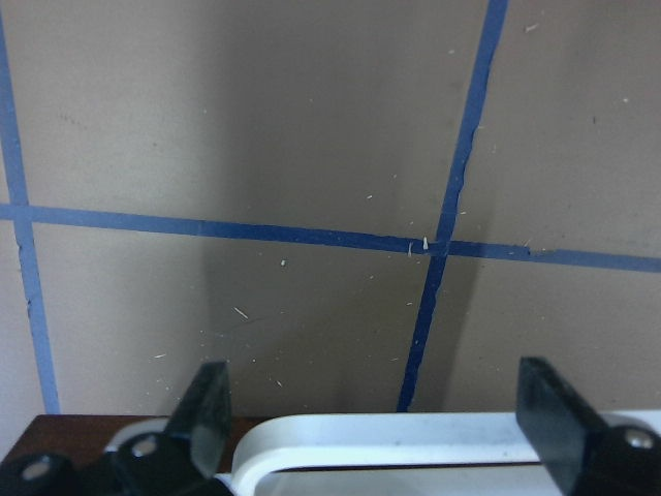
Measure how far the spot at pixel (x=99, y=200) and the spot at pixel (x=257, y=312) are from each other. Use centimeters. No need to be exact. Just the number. 11
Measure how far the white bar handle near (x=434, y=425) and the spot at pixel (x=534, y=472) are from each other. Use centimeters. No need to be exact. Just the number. 6
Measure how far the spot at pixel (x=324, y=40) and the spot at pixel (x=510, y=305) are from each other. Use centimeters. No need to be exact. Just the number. 19
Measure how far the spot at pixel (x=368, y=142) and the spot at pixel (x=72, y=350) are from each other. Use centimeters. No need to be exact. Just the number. 23
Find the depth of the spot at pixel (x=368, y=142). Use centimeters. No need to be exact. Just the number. 26
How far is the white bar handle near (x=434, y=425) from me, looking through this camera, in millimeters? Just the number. 196
